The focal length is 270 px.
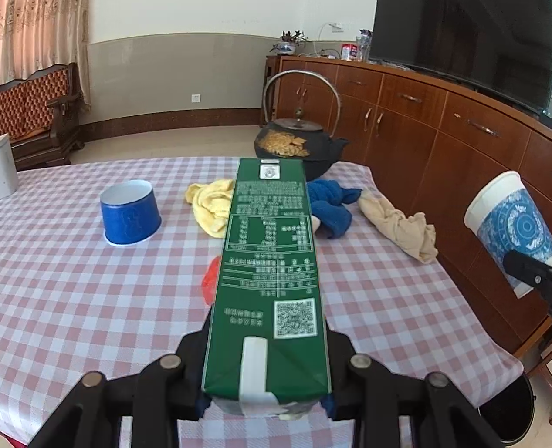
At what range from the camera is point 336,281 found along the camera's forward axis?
0.271 meters

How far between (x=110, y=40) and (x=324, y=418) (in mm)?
2797

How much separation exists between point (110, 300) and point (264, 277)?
0.661 ft

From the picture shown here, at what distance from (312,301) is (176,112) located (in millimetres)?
2662

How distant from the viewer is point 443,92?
0.815m

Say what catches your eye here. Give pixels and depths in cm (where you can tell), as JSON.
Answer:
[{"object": "green carton", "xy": [269, 261], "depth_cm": 9.9}, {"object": "blue tub", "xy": [130, 219], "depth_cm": 27.3}, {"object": "dark round bin", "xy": [509, 415]}, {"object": "checked table", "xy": [32, 278]}]

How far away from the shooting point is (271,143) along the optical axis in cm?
42.2

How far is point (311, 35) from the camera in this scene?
2.116m

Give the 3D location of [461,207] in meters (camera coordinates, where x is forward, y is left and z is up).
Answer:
(0.848, -0.717, 0.076)

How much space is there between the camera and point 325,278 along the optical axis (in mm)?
272

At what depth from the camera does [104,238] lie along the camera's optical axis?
0.285m

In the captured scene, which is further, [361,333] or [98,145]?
[98,145]

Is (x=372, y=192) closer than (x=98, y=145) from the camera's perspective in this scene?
Yes

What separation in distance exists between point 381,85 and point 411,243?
1.127m

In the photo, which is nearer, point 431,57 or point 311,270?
point 311,270

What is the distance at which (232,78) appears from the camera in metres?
2.335

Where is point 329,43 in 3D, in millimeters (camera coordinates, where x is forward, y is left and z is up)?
(1864, -466, 1549)

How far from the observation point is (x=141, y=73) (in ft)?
6.405
